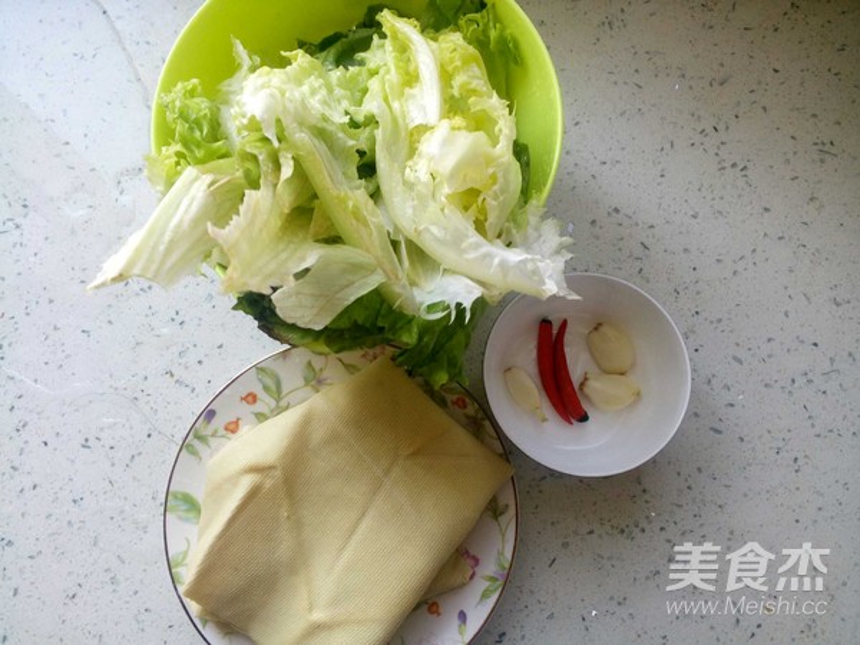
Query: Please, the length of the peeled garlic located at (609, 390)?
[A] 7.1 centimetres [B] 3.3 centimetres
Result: B
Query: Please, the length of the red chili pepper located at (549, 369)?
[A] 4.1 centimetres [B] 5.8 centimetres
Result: B
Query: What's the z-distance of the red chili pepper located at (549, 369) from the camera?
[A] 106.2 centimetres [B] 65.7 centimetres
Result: B
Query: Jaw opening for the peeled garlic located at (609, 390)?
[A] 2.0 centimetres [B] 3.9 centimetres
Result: A
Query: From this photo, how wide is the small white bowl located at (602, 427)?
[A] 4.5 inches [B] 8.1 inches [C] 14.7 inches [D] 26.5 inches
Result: A
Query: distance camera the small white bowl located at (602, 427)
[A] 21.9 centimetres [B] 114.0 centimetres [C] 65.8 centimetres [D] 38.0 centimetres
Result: C
